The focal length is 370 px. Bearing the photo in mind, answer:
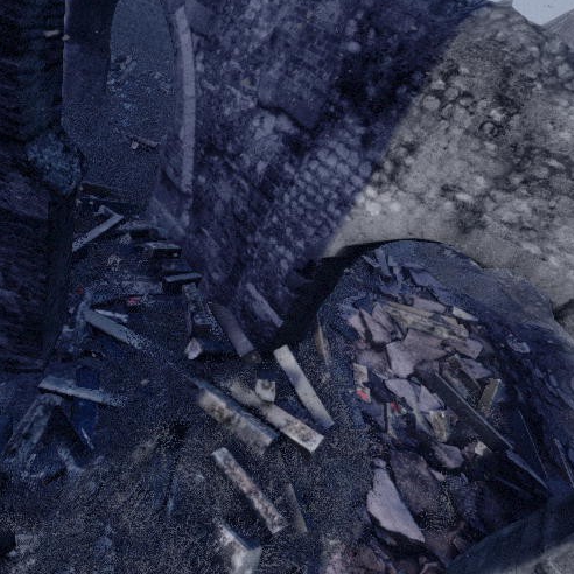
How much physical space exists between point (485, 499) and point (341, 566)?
6.63 feet

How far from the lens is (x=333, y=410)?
4668mm

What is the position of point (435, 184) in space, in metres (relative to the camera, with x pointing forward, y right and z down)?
(2.96, 1.17, -0.81)

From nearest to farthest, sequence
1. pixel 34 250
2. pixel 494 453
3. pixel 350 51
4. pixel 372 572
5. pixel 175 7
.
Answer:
pixel 34 250 < pixel 350 51 < pixel 372 572 < pixel 175 7 < pixel 494 453

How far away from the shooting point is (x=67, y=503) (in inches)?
113

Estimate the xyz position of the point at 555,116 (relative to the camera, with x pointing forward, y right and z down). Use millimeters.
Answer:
(2400, 1721, -1101)

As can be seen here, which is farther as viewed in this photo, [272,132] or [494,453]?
[494,453]

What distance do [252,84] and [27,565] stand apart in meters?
4.66

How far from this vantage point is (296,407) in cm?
442

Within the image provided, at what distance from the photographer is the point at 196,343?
13.7 feet

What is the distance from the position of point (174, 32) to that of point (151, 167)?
3197 millimetres

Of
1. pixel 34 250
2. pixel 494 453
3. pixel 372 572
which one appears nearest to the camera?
pixel 34 250

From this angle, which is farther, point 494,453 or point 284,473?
point 494,453

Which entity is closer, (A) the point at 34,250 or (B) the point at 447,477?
(A) the point at 34,250

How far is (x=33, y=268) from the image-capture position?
2.97 m

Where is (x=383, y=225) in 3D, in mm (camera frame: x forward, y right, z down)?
(3311, 848, -549)

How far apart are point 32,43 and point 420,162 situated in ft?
9.08

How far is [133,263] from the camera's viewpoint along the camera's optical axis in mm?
5366

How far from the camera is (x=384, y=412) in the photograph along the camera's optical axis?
541 cm

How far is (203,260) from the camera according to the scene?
17.6ft

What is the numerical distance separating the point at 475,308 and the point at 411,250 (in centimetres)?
278

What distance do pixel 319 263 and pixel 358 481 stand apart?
2.41 m

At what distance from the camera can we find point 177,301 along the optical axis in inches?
200
